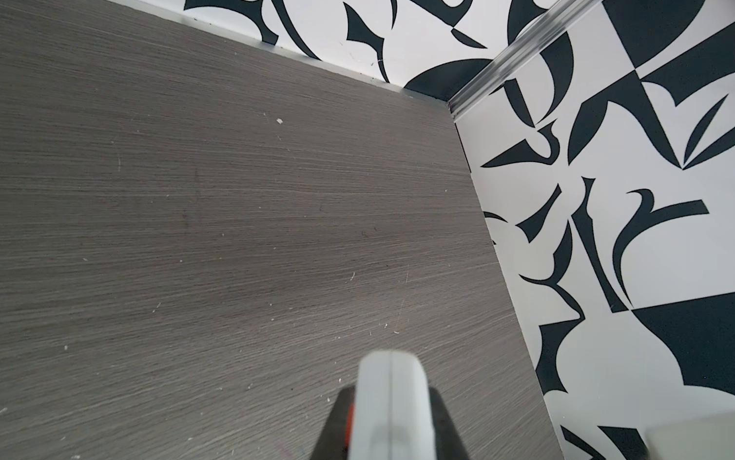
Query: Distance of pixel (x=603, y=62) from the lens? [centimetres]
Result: 51.4 centimetres
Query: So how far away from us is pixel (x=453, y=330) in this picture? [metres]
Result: 0.484 metres
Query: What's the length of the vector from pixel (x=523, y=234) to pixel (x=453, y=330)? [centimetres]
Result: 27.0 centimetres
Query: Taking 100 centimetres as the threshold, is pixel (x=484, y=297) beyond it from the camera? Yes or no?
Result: no
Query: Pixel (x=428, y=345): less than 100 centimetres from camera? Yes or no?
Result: yes
